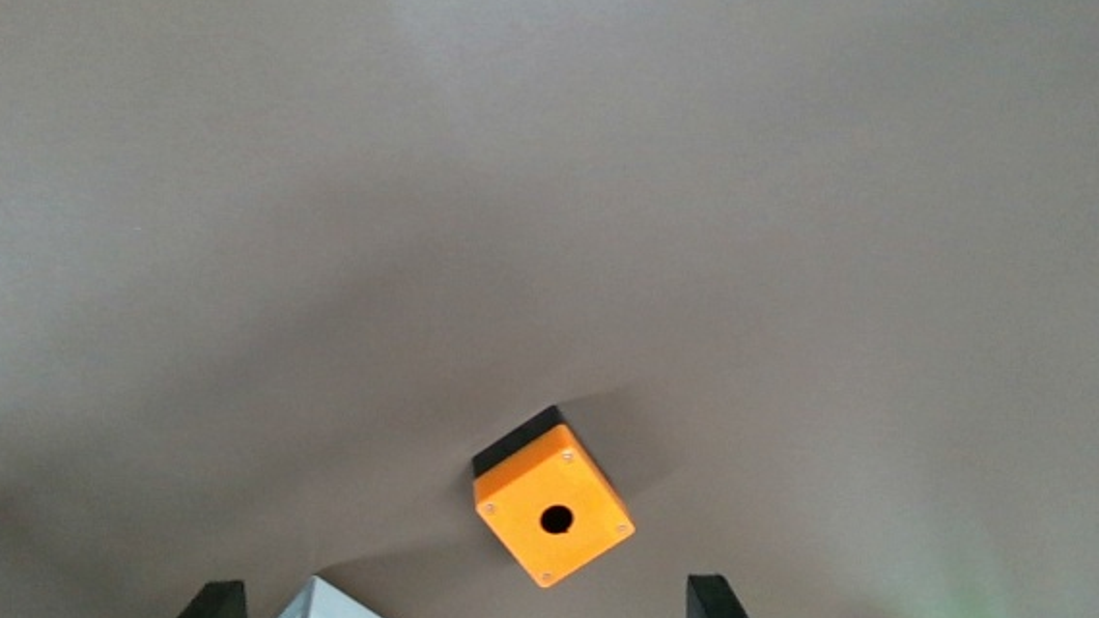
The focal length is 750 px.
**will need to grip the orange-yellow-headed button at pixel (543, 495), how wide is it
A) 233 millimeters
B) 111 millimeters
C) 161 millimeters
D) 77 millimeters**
D

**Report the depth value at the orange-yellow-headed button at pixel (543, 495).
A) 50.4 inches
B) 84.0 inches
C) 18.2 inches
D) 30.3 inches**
C

